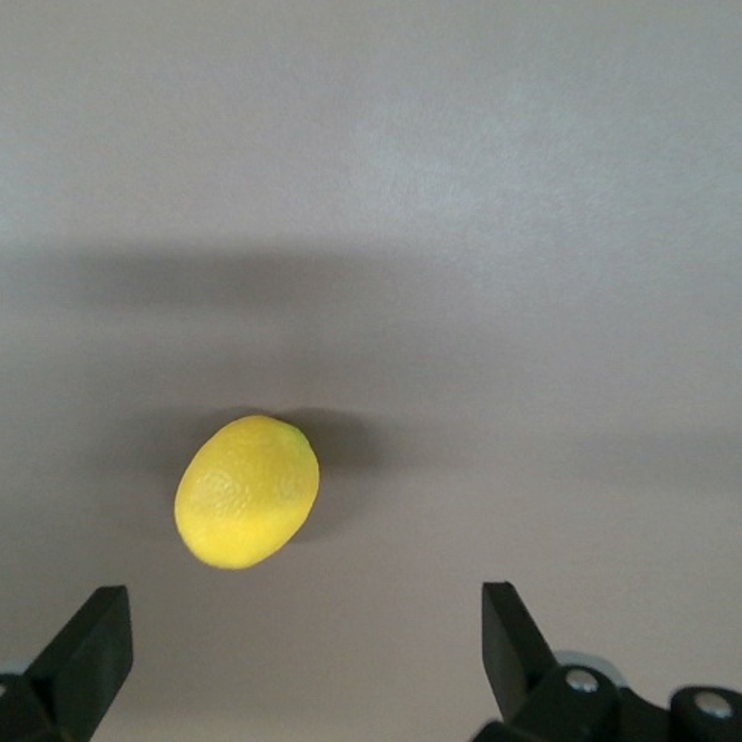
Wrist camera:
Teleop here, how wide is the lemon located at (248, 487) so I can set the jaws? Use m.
0.071m
